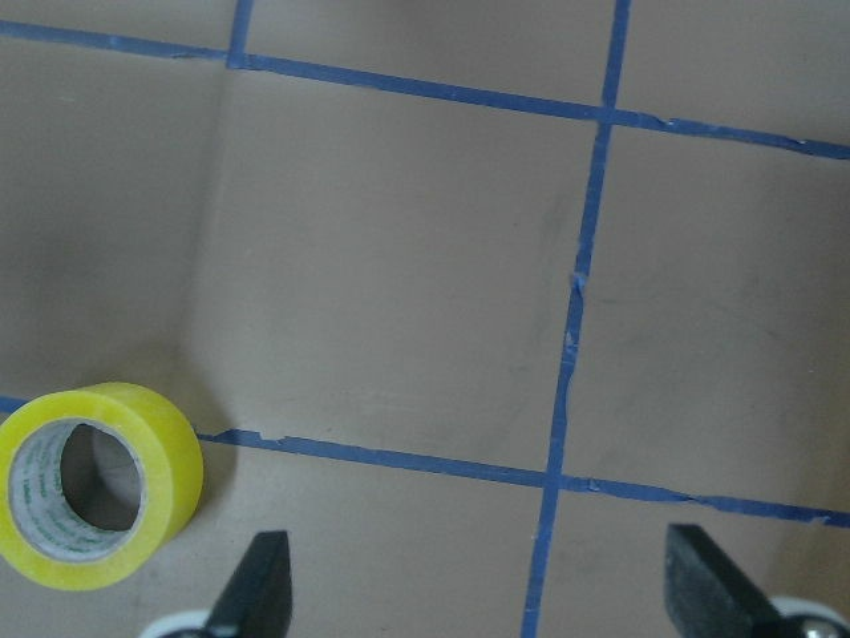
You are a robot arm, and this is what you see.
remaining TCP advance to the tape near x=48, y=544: 0.19 metres
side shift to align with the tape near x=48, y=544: 0.23 metres to the left
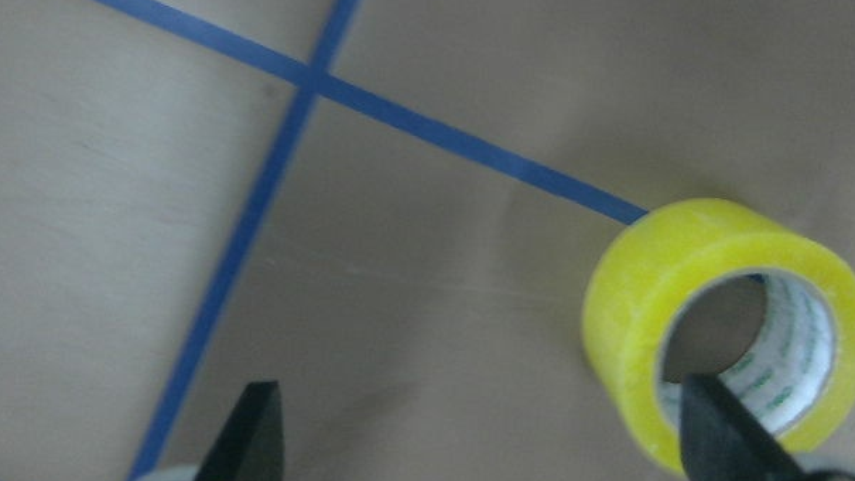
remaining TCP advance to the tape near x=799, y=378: 0.13 metres
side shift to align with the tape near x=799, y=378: 0.16 metres to the right
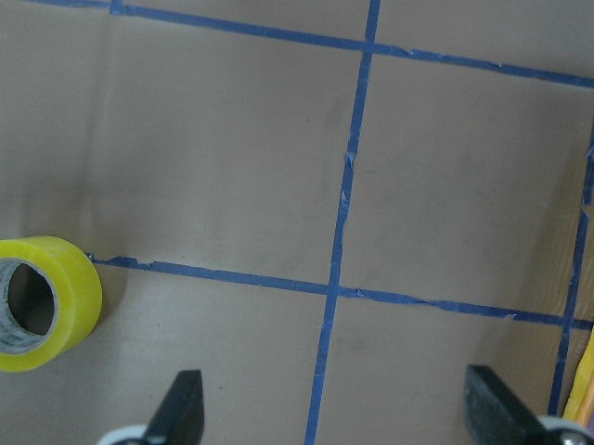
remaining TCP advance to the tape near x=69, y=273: 0.21 metres
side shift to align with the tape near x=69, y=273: 0.21 metres to the left
